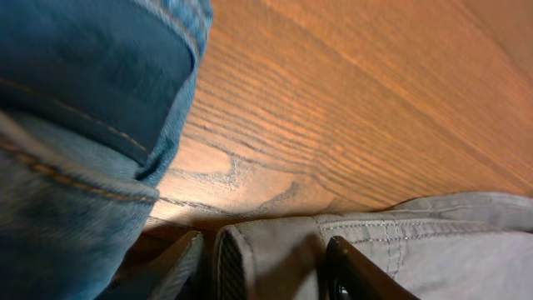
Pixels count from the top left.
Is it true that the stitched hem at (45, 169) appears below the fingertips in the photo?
no
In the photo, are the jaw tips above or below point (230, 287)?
above
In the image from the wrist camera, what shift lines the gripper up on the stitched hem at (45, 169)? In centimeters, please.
left by 6.3 centimeters / up by 3.3 centimeters
